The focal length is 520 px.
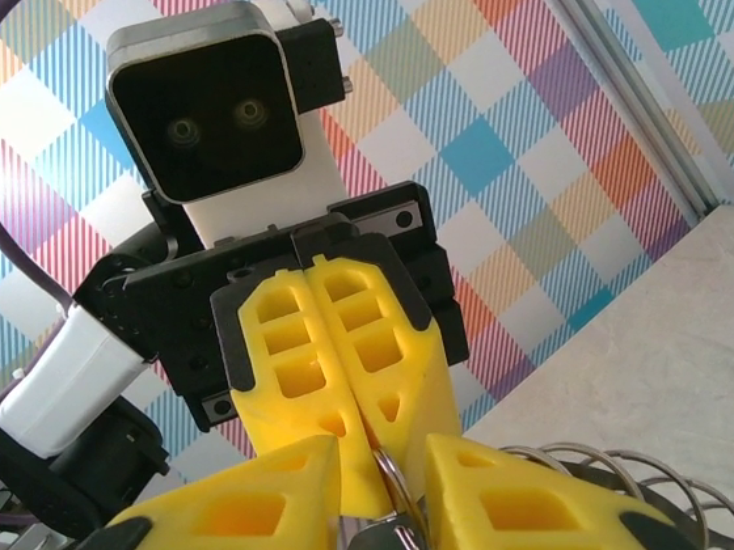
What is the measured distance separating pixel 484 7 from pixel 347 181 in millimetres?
318

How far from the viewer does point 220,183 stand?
0.498 feet

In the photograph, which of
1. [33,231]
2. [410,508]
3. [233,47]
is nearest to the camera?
[410,508]

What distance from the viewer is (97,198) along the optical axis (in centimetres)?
69.7

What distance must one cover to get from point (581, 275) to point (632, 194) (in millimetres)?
154

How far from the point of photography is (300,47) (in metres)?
0.14

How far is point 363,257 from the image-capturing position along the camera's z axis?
146mm

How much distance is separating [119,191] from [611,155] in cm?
73.3

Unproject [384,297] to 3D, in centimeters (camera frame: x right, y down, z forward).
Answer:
(0.5, 0.6, 13.2)

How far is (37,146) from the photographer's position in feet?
2.21

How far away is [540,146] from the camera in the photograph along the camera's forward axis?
779 mm

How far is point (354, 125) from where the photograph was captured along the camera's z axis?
2.398ft

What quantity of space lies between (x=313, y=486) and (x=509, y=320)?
790 millimetres

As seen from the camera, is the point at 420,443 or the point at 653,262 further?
the point at 653,262

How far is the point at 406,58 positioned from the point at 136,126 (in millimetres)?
662

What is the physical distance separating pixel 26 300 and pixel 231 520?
2.547ft

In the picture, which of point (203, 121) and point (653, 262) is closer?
point (203, 121)

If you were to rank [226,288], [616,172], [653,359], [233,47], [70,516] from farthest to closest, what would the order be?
[616,172], [653,359], [70,516], [226,288], [233,47]

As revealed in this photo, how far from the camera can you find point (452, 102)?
0.75m

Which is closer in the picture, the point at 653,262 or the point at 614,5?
the point at 614,5

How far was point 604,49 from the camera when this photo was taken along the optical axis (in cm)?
74.2

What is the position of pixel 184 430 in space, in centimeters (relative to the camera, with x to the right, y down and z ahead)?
(-27.2, 23.1, 77.2)

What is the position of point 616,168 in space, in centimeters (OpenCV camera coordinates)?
(39.6, -17.0, 80.6)
